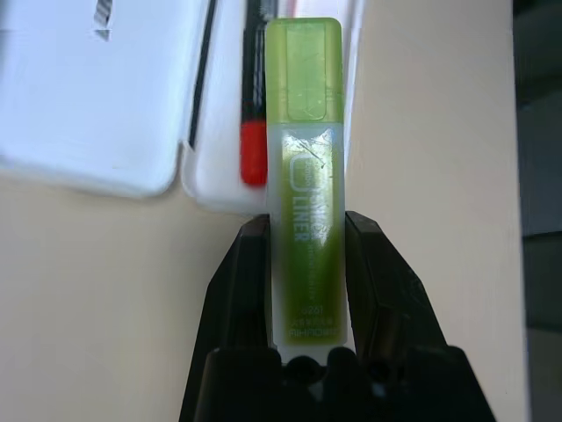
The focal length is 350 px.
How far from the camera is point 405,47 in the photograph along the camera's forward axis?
0.194 metres

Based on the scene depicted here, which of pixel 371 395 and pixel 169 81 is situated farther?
pixel 169 81

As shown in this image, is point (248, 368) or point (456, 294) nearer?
point (248, 368)

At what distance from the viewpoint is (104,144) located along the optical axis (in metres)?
0.164

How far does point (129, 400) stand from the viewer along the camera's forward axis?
18.0 cm

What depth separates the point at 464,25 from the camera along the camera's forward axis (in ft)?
0.632

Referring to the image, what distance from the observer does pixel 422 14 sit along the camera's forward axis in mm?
196

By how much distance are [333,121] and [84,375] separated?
184mm

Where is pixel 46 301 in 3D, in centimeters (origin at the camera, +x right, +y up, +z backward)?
(-13.2, -5.0, -19.3)

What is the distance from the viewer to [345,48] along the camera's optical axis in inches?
7.73

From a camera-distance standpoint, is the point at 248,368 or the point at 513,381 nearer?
the point at 248,368

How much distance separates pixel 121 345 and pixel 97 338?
15mm

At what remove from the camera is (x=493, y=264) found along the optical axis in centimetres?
17.3

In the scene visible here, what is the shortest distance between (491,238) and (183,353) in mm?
169

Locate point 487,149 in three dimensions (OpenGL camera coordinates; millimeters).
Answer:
(109, 33, -182)

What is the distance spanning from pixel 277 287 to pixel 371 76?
0.459 feet

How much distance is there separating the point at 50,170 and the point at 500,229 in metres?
0.217

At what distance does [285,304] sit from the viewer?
0.359ft

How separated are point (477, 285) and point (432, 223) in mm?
37

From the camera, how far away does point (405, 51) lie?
0.194 meters

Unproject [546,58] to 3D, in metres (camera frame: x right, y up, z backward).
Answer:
(0.256, 0.148, -0.334)
